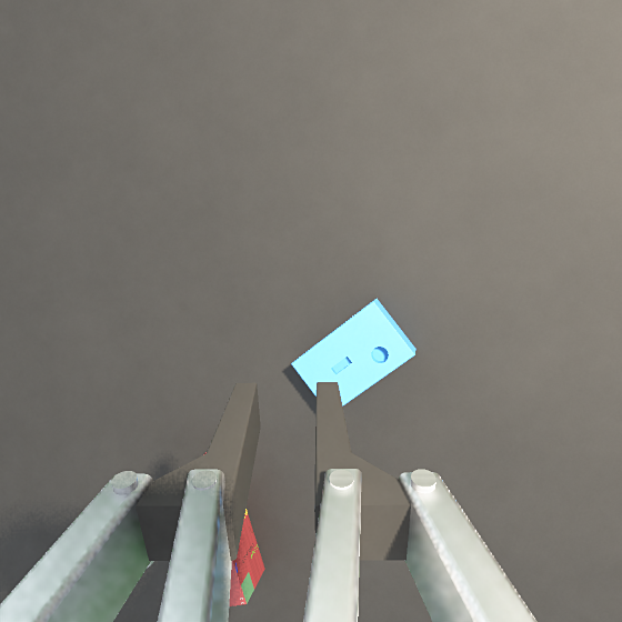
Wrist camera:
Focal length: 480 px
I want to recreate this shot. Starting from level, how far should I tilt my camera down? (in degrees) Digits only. 75
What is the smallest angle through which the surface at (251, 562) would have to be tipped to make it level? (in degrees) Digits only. 90
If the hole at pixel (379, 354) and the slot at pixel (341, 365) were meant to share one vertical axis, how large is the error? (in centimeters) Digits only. 2.3
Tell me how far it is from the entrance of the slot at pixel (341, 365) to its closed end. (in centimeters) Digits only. 0.3
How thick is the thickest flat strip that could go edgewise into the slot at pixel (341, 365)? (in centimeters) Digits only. 0.5
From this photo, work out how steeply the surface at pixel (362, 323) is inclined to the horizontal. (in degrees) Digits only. 0
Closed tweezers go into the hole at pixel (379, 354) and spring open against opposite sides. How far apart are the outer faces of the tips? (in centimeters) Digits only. 0.9
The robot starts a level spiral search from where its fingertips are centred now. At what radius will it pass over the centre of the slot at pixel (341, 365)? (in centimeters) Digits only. 2.6
